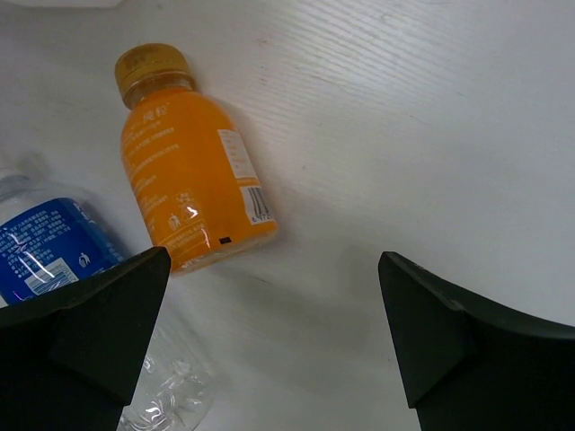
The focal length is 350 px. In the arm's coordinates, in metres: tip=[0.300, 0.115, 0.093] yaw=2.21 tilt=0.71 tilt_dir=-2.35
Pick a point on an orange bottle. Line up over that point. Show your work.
Orange bottle: at (204, 208)
Going straight down, the gripper lands at: (294, 224)
Error right in the picture ~ -0.033 m
Error up in the picture ~ 0.019 m
Picture right, in the arm's axes = (cos(yaw), sin(yaw)) = (cos(2.21), sin(2.21)) = (-0.597, 0.803)
Picture up, in the arm's axes = (-sin(yaw), cos(yaw)) = (-0.803, -0.597)
Move = error right * picture right + error up * picture up = -0.033 * (-0.597, 0.803) + 0.019 * (-0.803, -0.597) = (0.004, -0.038) m
Target = tip + move = (0.300, 0.115) + (0.004, -0.038) = (0.304, 0.077) m
Length of the move = sqrt(0.004**2 + (-0.038)**2) = 0.038 m
Lined up to begin with (within 0.02 m)? 0.038 >= 0.02, so no
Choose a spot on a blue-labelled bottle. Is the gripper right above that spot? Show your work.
Blue-labelled bottle: at (52, 246)
Going straight down, the gripper lands at: (294, 224)
Error right in the picture ~ -0.129 m
Error up in the picture ~ -0.006 m
Picture right, in the arm's axes = (cos(yaw), sin(yaw)) = (cos(2.21), sin(2.21)) = (-0.597, 0.803)
Picture up, in the arm's axes = (-sin(yaw), cos(yaw)) = (-0.803, -0.597)
Move = error right * picture right + error up * picture up = -0.129 * (-0.597, 0.803) + (-0.006) * (-0.803, -0.597) = (0.082, -0.100) m
Target = tip + move = (0.300, 0.115) + (0.082, -0.100) = (0.382, 0.015) m
Length of the move = sqrt(0.082**2 + (-0.100)**2) = 0.129 m
Lined up (within 0.02 m)? 0.129 >= 0.02, so no
